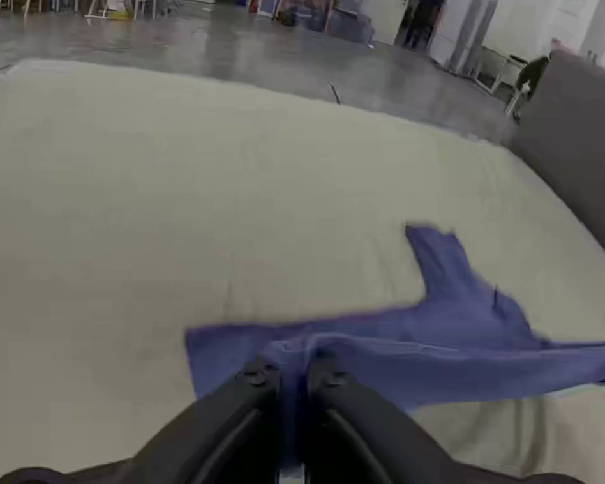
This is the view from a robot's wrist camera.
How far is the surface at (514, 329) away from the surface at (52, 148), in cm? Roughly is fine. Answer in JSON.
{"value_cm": 93}
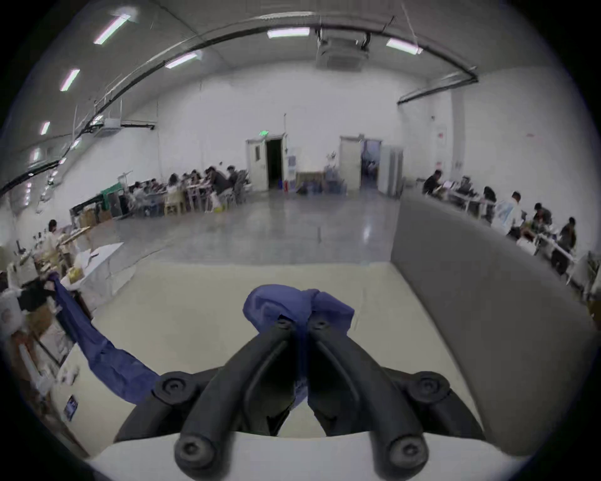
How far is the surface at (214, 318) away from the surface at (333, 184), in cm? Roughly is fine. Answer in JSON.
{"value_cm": 594}
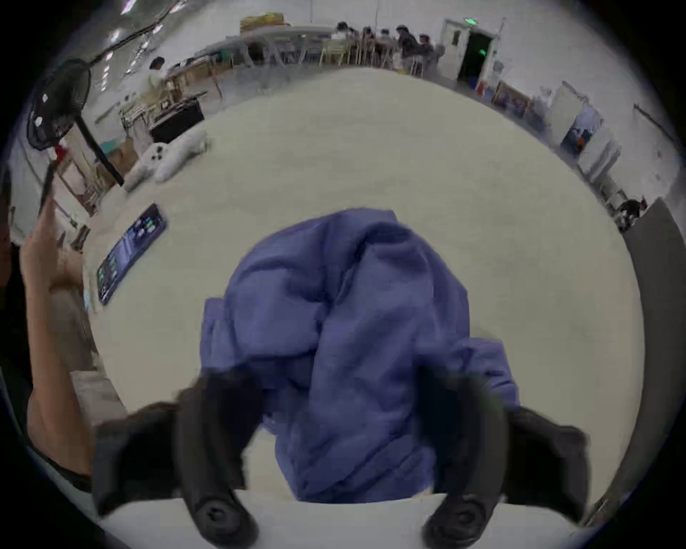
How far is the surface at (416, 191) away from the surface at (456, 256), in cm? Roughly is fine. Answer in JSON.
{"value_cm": 10}
